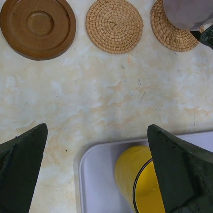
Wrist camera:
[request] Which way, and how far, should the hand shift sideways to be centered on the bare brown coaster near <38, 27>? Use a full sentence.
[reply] The lateral move that lines the hand up with the bare brown coaster near <38, 27> is 9.0 cm left.
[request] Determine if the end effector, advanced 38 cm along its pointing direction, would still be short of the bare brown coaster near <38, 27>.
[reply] No
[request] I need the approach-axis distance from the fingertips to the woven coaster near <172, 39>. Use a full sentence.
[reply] Measured along the approach axis, the fingertips are short of the woven coaster near <172, 39> by 20.6 cm.
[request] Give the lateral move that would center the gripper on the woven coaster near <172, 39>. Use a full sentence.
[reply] Compared with the fingertips, the woven coaster near <172, 39> sits off to the side by 13.0 cm right.
